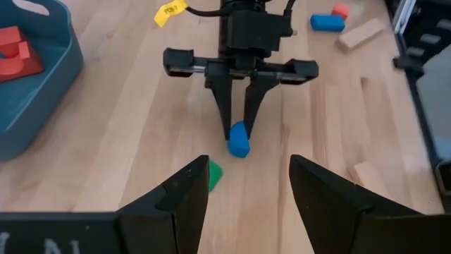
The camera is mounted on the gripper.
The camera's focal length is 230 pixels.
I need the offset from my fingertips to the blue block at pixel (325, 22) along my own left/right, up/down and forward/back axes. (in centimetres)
right: 17.2 cm, up: 9.9 cm, forward: 37.2 cm
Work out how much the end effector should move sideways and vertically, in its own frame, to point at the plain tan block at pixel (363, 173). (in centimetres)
right: 17.0 cm, down: 10.1 cm
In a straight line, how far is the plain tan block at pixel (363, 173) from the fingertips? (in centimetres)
25.8 cm
